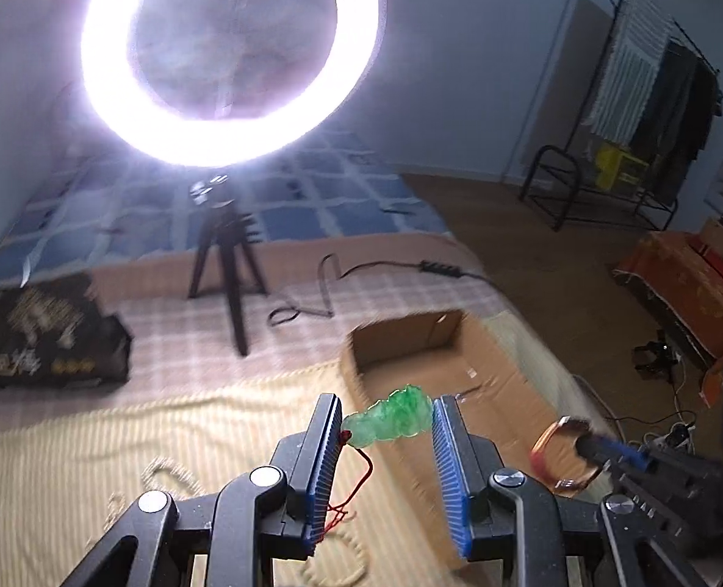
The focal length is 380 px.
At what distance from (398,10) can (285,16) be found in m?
1.48

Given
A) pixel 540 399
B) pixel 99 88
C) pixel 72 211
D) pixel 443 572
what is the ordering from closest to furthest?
1. pixel 99 88
2. pixel 443 572
3. pixel 540 399
4. pixel 72 211

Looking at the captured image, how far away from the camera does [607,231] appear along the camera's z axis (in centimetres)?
193.6

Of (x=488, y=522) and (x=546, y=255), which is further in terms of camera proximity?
(x=546, y=255)

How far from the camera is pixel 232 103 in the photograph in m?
0.29

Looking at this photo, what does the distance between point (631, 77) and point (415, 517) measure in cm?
218.5

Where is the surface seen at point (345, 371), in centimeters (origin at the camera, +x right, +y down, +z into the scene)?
(-1.7, 8.2, 39.3)

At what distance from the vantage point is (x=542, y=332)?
1103 mm

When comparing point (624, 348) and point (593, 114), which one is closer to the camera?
point (624, 348)

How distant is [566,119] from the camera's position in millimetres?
1926

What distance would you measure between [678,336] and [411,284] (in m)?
1.45

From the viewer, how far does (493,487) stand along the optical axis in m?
0.07

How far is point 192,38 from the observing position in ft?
0.79

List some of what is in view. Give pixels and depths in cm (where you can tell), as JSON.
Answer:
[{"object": "lit ring light", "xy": [231, 38]}, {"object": "green pendant", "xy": [393, 419], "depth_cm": 11.8}, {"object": "black printed bag", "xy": [38, 336]}, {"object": "black tripod", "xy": [227, 267], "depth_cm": 39.5}]

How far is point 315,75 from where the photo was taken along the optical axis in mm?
301

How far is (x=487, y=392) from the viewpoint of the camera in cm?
42.8

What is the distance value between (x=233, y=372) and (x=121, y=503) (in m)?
0.20

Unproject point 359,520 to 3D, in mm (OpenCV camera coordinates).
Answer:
(-5, 205, 297)
